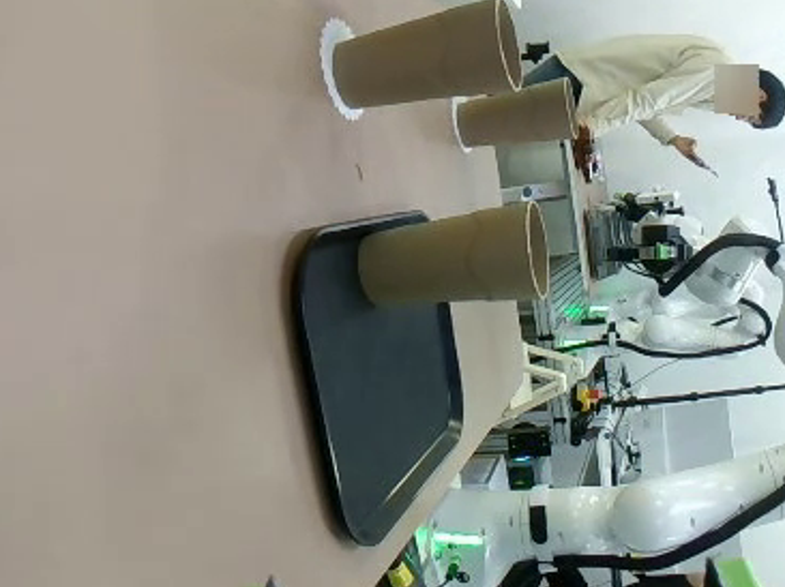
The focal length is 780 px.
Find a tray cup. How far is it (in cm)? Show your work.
Location: (453, 253)
Endpoints: (358, 257), (547, 250)
Size in pixels = sqrt((547 - 358)^2 + (257 - 250)^2) = 189 px
True size ≈ 16.7 cm
Distance = focal length * true size / size in pixels = 780 * 16.7 / 189 = 68.9 cm
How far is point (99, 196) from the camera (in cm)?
36.7
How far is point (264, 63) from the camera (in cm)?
55.0
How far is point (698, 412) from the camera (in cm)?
271.3
